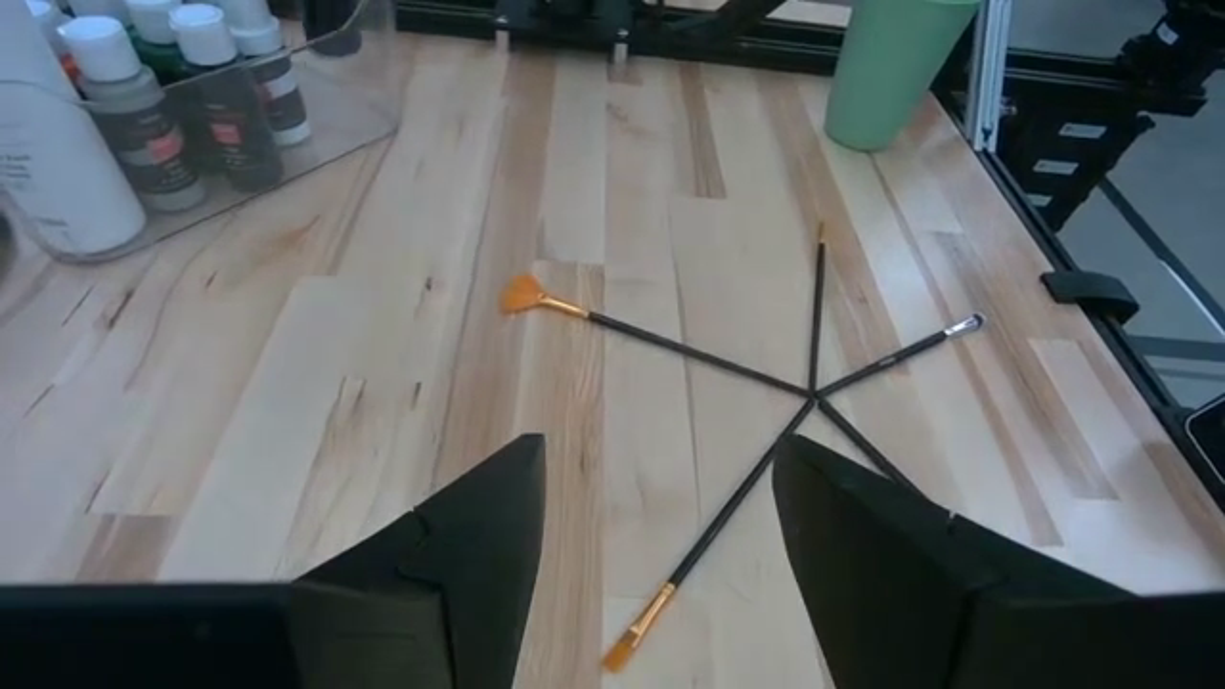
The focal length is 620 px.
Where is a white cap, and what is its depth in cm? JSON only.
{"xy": [96, 37], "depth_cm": 30.1}
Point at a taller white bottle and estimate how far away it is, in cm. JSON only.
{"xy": [66, 184], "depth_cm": 30.8}
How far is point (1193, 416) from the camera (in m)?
0.33
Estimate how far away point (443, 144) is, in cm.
45.1
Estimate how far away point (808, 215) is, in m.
0.44
